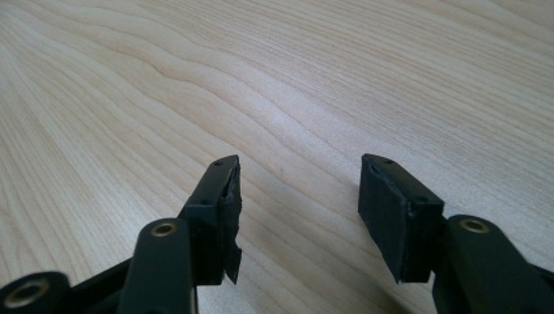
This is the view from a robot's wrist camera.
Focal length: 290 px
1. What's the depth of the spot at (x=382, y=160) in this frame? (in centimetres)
8.8 cm
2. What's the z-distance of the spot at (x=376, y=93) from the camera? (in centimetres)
13.3 cm
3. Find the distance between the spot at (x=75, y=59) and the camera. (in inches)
7.5 in
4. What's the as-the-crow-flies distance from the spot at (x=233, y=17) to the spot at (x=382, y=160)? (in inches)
5.4 in
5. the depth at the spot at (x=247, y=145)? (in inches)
5.3 in
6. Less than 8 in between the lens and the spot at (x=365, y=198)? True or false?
true
